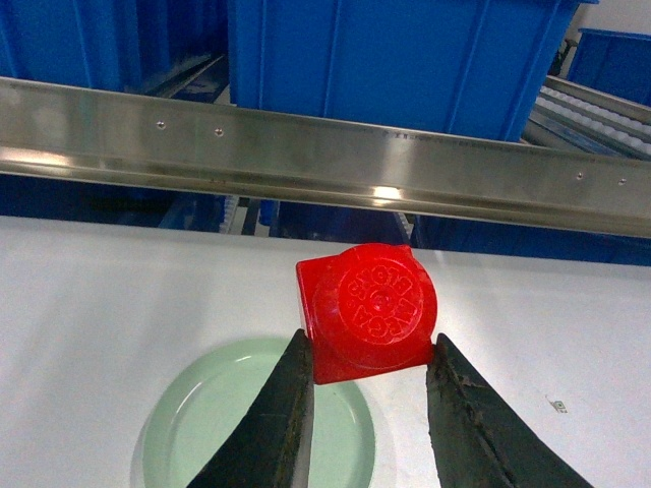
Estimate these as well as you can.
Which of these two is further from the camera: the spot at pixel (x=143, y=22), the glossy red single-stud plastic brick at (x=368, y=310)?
the spot at pixel (x=143, y=22)
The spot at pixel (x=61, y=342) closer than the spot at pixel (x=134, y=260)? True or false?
true
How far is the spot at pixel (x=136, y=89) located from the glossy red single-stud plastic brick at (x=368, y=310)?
roughly 42.8 centimetres
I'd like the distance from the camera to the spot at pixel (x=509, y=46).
roughly 39.7 centimetres
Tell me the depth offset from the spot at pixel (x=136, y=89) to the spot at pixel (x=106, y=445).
roughly -9.8 centimetres
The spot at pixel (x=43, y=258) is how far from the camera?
roughly 45.5 centimetres
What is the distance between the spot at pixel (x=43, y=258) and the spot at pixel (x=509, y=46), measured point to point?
roughly 54.9 centimetres
